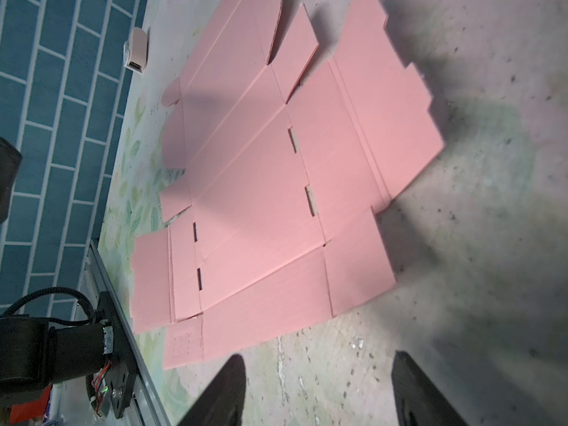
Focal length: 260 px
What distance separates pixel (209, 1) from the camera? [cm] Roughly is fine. 32 cm
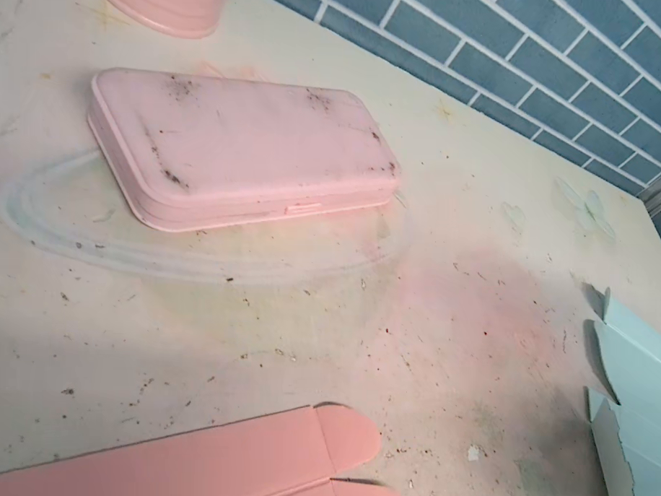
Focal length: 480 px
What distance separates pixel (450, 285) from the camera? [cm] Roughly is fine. 40 cm
